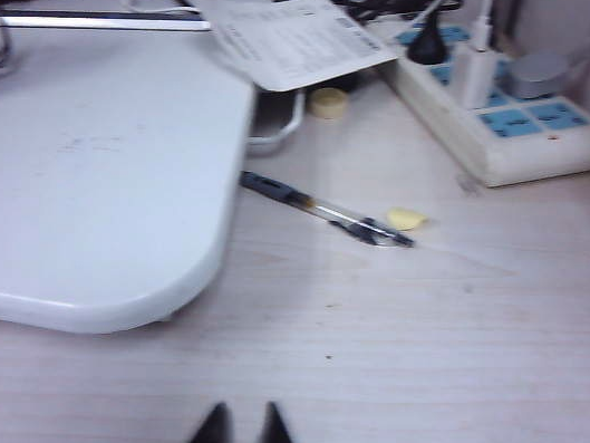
farther item, pixel x=212, y=13 vs pixel x=559, y=294: pixel x=212, y=13
which farther the power strip at x=501, y=125 vs pixel x=160, y=388: the power strip at x=501, y=125
larger camera distance pixel x=441, y=64 or the pen: pixel x=441, y=64
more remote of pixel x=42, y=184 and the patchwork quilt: not found
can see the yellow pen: no
paper sheet (x, y): x=289, y=42
